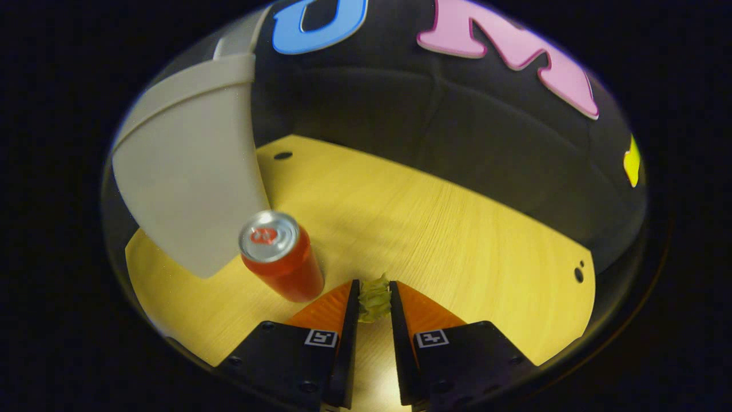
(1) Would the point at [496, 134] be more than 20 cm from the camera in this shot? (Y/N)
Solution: Y.
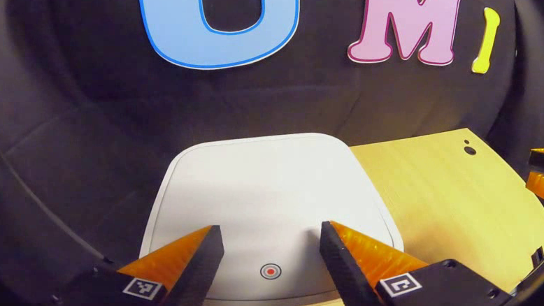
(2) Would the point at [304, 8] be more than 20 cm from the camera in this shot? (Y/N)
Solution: Y.
